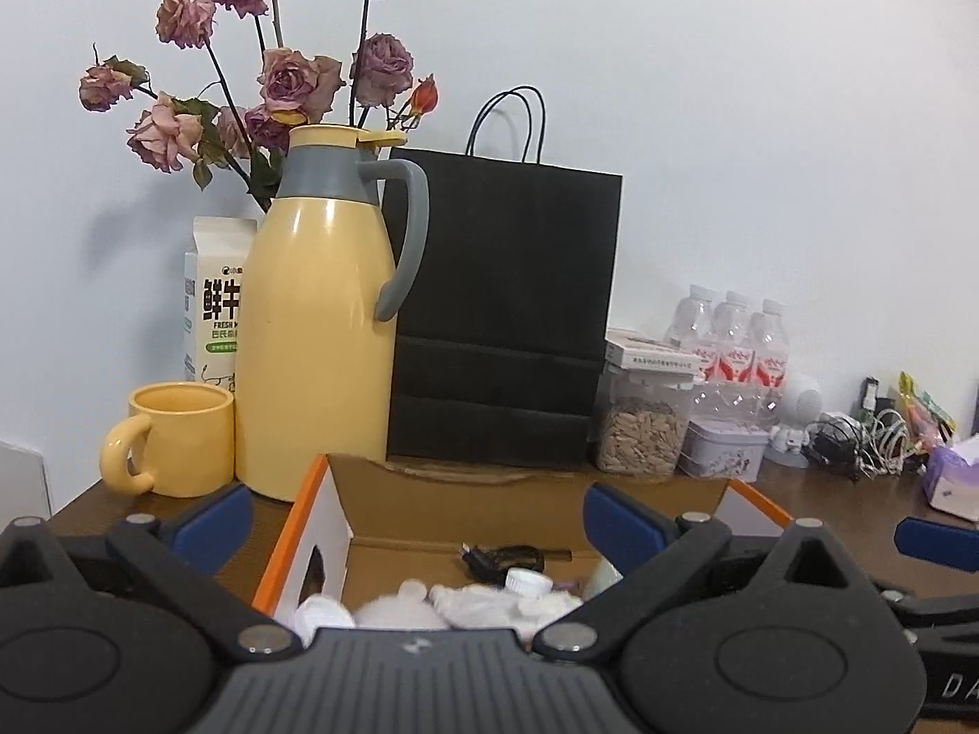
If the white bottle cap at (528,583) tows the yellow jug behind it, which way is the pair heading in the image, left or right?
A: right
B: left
A: right
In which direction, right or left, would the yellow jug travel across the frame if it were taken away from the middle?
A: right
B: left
B: left
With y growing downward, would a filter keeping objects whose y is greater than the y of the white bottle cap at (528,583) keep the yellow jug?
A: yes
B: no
B: no
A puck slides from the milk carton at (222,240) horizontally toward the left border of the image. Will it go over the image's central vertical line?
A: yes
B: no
B: no
